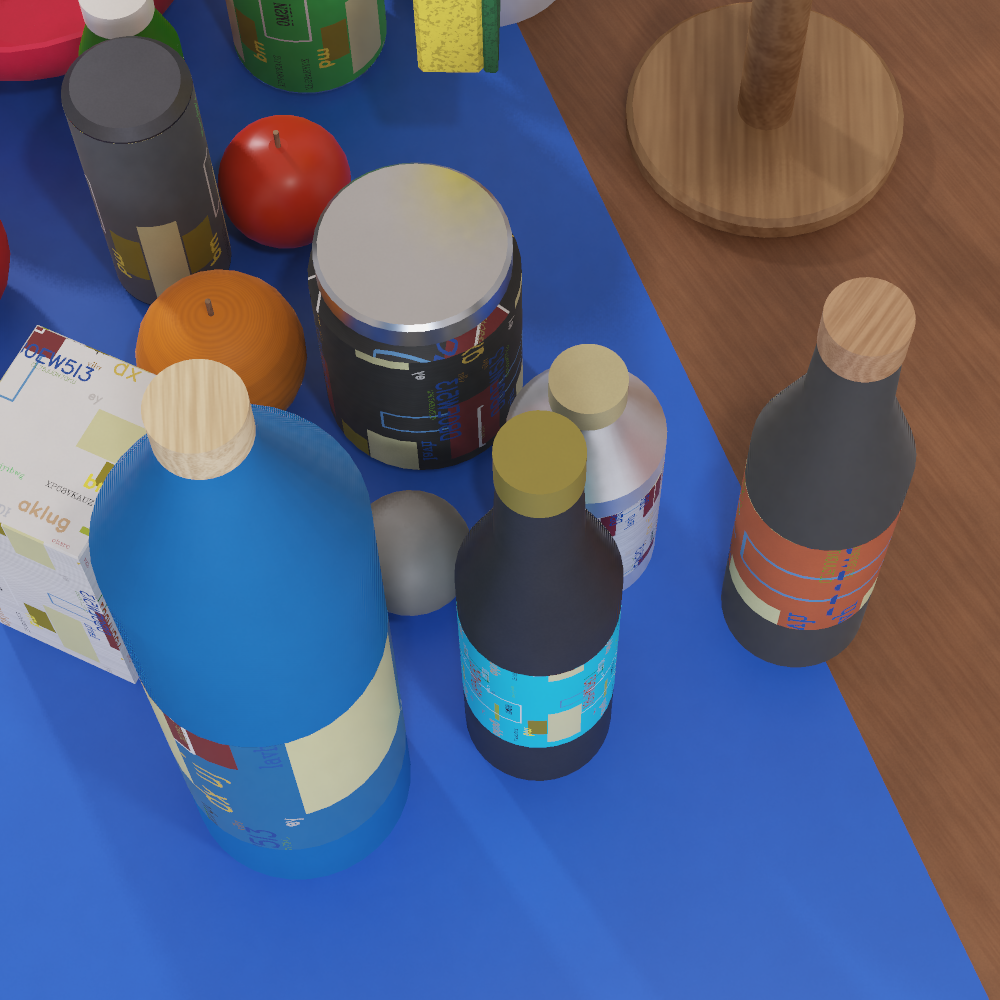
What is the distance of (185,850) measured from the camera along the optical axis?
86.0cm

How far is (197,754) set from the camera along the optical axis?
2.426ft

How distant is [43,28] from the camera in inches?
40.91

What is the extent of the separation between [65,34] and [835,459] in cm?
48.5

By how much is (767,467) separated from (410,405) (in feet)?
0.564

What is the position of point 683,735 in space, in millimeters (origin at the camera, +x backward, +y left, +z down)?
(-879, -75, 96)

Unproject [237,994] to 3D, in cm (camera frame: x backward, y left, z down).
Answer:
(-83.4, 10.2, 19.2)

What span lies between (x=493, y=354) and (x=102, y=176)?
0.178 metres

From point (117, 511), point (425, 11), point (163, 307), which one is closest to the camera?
point (117, 511)

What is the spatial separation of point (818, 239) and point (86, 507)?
37.7 cm

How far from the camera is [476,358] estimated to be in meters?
0.858

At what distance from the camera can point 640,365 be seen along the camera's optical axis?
956mm

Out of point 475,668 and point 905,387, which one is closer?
point 475,668

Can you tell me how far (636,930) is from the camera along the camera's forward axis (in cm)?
84.3

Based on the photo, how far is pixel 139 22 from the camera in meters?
0.892

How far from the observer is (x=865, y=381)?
706 mm

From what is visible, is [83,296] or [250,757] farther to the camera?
[83,296]

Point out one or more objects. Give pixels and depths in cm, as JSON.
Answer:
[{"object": "bottle", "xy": [257, 622], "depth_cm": 63.9}, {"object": "can", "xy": [146, 162], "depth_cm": 86.9}]
